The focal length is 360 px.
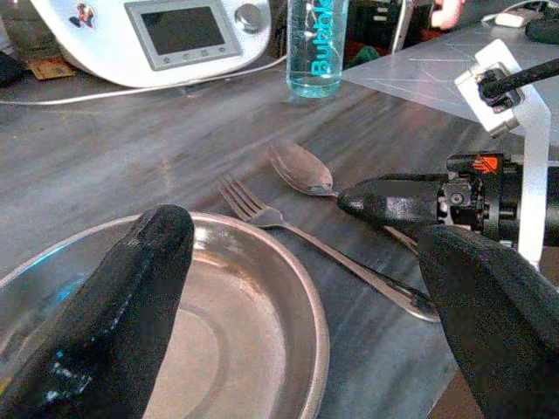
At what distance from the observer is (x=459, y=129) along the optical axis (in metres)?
0.370

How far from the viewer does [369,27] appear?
646 millimetres

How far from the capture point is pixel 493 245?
7.8cm

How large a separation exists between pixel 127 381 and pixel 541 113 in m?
0.193

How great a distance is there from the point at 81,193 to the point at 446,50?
62.2 cm

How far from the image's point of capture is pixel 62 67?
472 mm

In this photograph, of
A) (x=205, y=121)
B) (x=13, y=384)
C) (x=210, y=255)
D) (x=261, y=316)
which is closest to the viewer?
(x=13, y=384)

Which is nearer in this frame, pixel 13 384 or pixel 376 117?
pixel 13 384

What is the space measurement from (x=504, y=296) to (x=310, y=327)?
105 millimetres

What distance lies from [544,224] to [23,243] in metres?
0.299

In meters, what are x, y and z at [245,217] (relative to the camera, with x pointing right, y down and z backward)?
(-0.025, 0.006, -0.246)

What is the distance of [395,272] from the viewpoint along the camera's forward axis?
0.695 ft

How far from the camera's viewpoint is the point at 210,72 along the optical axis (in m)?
0.437

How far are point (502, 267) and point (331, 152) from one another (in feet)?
0.864

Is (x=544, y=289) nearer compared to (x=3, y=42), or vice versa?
(x=544, y=289)

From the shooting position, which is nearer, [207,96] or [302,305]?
[302,305]

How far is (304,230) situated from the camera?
0.240 meters

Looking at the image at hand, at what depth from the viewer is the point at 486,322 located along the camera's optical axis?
71 mm

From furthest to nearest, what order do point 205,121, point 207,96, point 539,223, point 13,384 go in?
point 207,96
point 205,121
point 539,223
point 13,384

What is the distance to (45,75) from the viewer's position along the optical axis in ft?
1.491

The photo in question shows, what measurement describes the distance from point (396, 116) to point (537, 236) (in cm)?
26.8

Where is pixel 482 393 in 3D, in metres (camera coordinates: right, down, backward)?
(0.042, 0.039, -0.073)

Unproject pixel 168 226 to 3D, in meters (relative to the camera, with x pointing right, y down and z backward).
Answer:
(-0.027, 0.004, -0.085)
